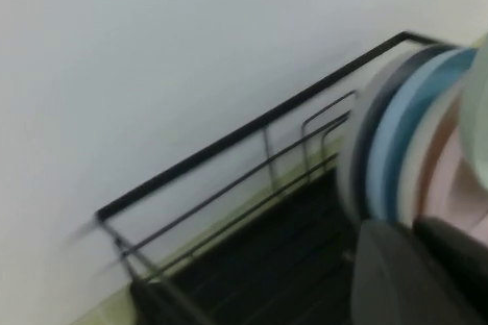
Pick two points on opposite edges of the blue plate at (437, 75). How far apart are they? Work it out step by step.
Actual size ≈ 14.2 cm
Edge pixels: (369, 208), (445, 52)
Size in the image = √((445 - 369)² + (208 - 52)²) = 174 px
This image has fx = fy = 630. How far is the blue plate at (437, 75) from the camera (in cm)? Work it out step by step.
Distance from the camera = focal length × actual size / size in the image = 630 × 14.2 / 174 = 51.4 cm
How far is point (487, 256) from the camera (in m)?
0.10
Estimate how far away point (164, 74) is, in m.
0.55
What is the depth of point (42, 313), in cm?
57.1
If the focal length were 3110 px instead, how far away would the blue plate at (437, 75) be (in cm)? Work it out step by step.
Distance from the camera = focal length × actual size / size in the image = 3110 × 14.2 / 174 = 253.8 cm
